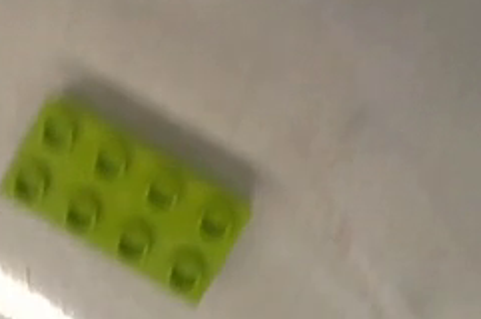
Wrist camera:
1. Can I get the width of the green lego at x=126, y=198?
approx. 3 centimetres
2. How much distance separates the camera from the green lego at x=126, y=198?
approx. 21 centimetres
3. How big is the green lego at x=126, y=198 along its longest side?
approx. 6 centimetres
